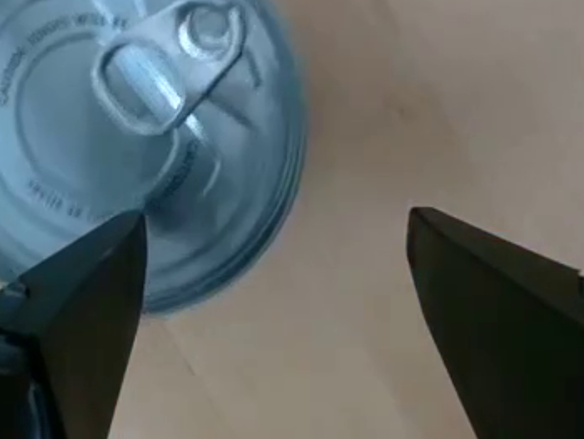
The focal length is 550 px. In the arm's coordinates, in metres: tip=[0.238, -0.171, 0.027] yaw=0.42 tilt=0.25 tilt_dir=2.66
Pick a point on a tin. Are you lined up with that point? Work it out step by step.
Tin: at (102, 99)
Spot straight below the gripper: (279, 225)
Error right in the image ≈ -0.034 m
Error up in the image ≈ 0.026 m
Image right, in the arm's axes = (cos(yaw), sin(yaw)) = (cos(0.42), sin(0.42)) = (0.913, 0.408)
Image up, in the arm's axes = (-sin(yaw), cos(yaw)) = (-0.408, 0.913)
Move = error right × image right + error up × image up = -0.034 × (0.913, 0.408) + 0.026 × (-0.408, 0.913) = (-0.042, 0.010) m
Goal = tip + move = (0.238, -0.171) + (-0.042, 0.010) = (0.196, -0.161) m
Length of the move = √((-0.042)² + 0.010²) = 0.043 m
Lined up (within 0.02 m)? 0.043 ≥ 0.02, so no
